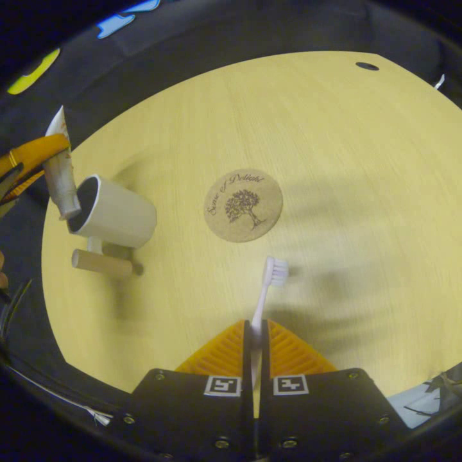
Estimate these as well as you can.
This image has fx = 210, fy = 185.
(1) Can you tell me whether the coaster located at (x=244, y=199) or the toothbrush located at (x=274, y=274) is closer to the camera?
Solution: the toothbrush
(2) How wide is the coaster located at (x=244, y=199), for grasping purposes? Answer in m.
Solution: about 0.087 m
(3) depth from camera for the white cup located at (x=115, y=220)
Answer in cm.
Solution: about 18.4 cm
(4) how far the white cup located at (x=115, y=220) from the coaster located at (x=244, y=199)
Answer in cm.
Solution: about 14.0 cm
